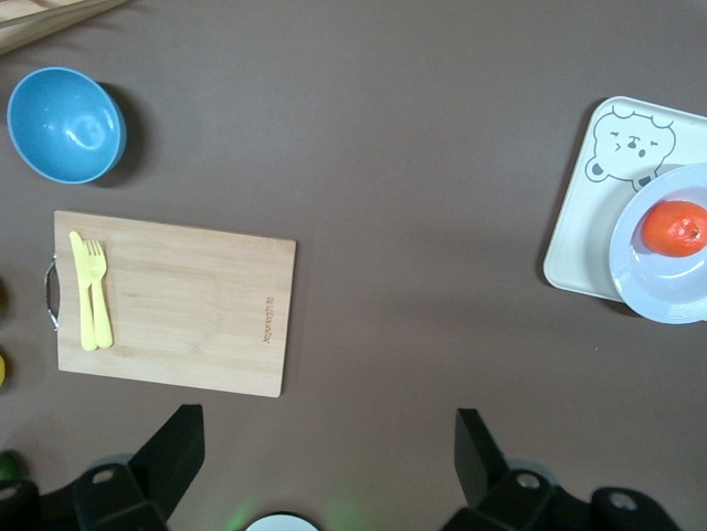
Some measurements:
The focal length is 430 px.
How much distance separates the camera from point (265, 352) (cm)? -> 62.7 centimeters
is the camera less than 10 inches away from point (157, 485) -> yes
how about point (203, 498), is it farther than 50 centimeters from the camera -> yes
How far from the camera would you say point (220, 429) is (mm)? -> 666 millimeters
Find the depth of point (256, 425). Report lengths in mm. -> 666 millimeters
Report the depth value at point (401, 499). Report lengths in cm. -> 70.1 centimeters
